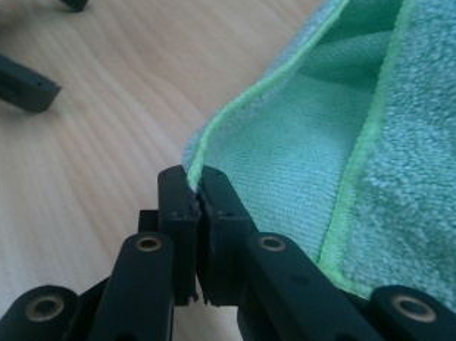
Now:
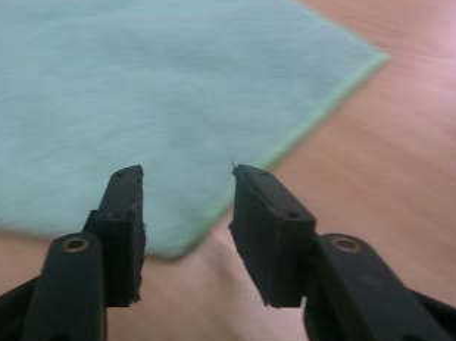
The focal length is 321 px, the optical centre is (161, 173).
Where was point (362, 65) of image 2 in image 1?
out of view
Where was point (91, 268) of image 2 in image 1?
on the gripper
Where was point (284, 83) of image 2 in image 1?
out of view
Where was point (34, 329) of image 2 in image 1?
on the gripper
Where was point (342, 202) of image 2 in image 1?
out of view
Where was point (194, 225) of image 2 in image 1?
out of view
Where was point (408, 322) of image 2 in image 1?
on the gripper
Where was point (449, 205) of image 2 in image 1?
out of view
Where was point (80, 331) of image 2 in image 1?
on the gripper
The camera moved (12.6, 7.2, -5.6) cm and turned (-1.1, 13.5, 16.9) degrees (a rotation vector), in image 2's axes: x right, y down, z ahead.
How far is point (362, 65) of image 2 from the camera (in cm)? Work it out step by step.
Match in image 1: out of view, so can't triangulate
Depth: about 17.8 cm
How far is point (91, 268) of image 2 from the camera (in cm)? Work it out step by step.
Match in image 1: it moves with the camera, so can't triangulate
Depth: about 6.2 cm
